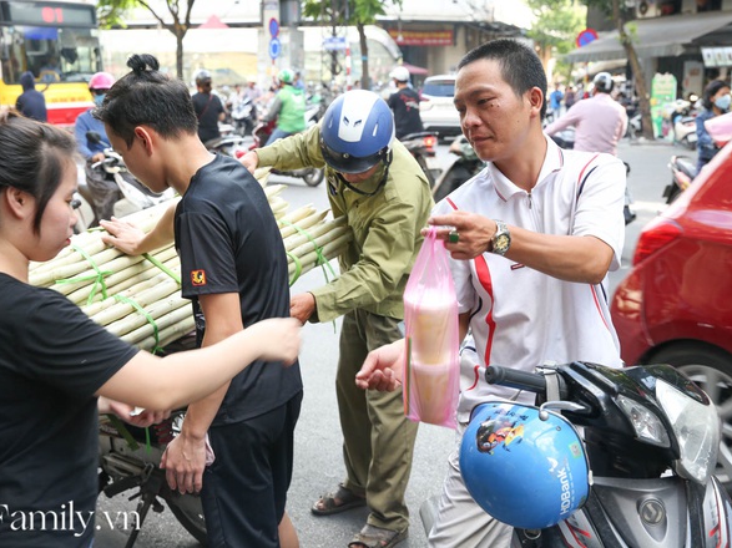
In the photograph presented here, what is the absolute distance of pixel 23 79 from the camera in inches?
504

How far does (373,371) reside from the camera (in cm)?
262

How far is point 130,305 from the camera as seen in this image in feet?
9.81

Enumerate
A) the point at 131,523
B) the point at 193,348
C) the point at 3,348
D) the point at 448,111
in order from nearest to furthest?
the point at 3,348, the point at 193,348, the point at 131,523, the point at 448,111

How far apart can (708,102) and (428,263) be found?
11.3 m

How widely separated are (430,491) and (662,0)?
109 ft

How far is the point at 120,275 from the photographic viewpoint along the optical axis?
10.3ft

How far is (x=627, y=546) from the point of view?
2004 mm

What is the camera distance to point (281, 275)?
8.60 ft

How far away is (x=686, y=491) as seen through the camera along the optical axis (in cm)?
208

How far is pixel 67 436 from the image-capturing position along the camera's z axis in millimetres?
1932

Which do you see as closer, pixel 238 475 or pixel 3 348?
pixel 3 348

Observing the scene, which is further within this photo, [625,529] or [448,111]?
[448,111]

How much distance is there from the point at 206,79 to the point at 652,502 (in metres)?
12.0

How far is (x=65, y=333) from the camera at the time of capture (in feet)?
5.92

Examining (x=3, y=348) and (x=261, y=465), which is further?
(x=261, y=465)

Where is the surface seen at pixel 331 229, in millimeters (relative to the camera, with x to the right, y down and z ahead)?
(-145, -183, 3713)

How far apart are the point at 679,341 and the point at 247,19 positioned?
45482 millimetres

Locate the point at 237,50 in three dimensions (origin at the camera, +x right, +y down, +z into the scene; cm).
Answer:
(-607, -1058, 4238)

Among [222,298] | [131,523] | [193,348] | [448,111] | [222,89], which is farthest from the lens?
[222,89]

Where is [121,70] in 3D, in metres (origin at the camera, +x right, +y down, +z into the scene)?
(-7.97, -6.65, 29.22)

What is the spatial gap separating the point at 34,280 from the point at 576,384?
184 centimetres

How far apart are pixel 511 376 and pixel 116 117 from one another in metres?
1.30
